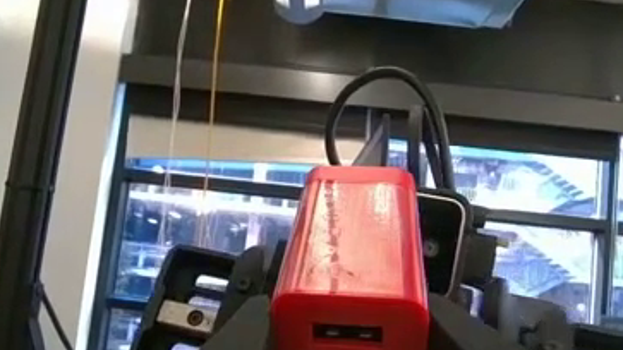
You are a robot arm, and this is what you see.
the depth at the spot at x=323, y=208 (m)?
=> 0.11
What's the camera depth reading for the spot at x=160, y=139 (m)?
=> 3.38
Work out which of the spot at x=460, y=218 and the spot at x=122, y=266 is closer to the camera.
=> spot at x=460, y=218
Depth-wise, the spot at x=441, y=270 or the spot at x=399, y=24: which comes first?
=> spot at x=441, y=270
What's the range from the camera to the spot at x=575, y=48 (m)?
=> 3.39
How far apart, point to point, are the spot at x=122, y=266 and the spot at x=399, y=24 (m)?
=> 2.22
